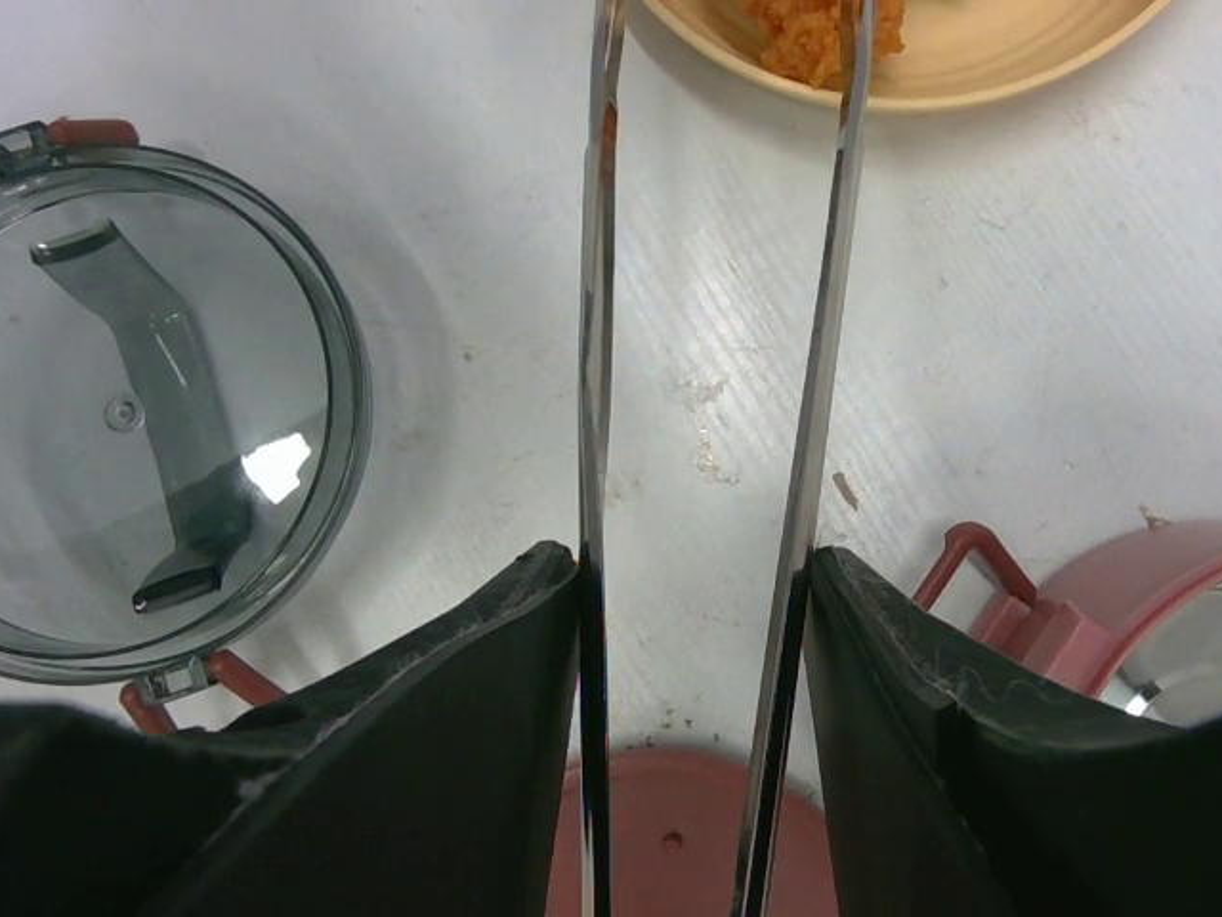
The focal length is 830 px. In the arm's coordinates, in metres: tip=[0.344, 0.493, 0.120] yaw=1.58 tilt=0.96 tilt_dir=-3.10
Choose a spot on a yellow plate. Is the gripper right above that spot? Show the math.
Yellow plate: at (990, 48)
Where the gripper would land: (714, 546)
Offset right in the image ≈ 0.084 m
Offset up in the image ≈ 0.149 m
Image right, in the arm's axes = (cos(yaw), sin(yaw)) = (cos(1.58), sin(1.58)) = (-0.009, 1.000)
Image up, in the arm's axes = (-sin(yaw), cos(yaw)) = (-1.000, -0.009)
Move = offset right × image right + offset up × image up = 0.084 × (-0.009, 1.000) + 0.149 × (-1.000, -0.009) = (-0.150, 0.083) m
Target = tip + move = (0.344, 0.493) + (-0.150, 0.083) = (0.194, 0.576) m
Distance to move = √((-0.150)² + 0.083²) = 0.171 m
Lined up (within 0.02 m)? 0.171 ≥ 0.02, so no
